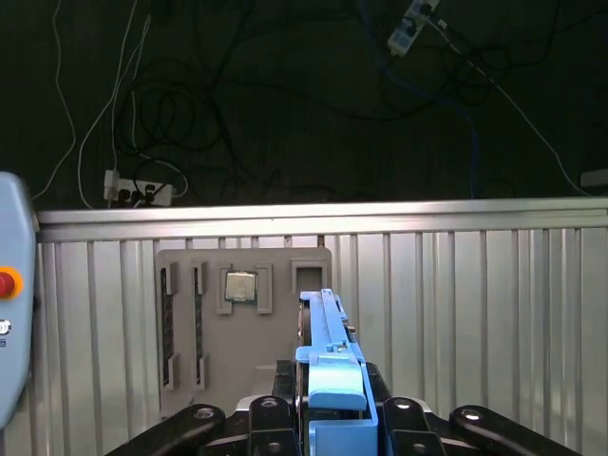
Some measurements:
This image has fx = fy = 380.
How far back from the lens is the chip at 238,286 in centimeters? Use a full sentence.
Answer: Seen from the camera, the chip at 238,286 lies at a depth of 43.6 cm.
What's the camera's distance to the power strip at 138,190 in centimeters? Use a full sentence.
Answer: The camera is separated from the power strip at 138,190 by 126.9 cm.
How far is the ribbed metal table at 475,314 from me, looking through this camera in centimeters? Use a full sentence.
Answer: The photo places the ribbed metal table at 475,314 at a depth of 46.5 cm.
Which has the larger distance to the camera, the point at 129,410 or the point at 28,35? Use a full sentence.
Answer: Depth comparison of the point at 129,410 and the point at 28,35: the farther is the point at 28,35.
is the point at 423,228 closer than 70 cm to the camera
Answer: yes
